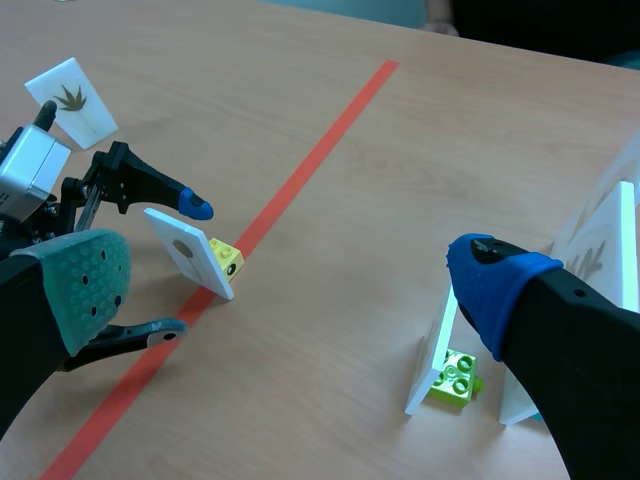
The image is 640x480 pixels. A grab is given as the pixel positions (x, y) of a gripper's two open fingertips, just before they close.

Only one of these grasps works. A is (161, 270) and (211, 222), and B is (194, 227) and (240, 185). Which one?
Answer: A

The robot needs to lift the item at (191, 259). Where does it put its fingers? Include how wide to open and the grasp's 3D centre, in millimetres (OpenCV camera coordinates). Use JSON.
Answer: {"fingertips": [[145, 229], [231, 263]], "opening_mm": 84, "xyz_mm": [-108, 6, 302]}

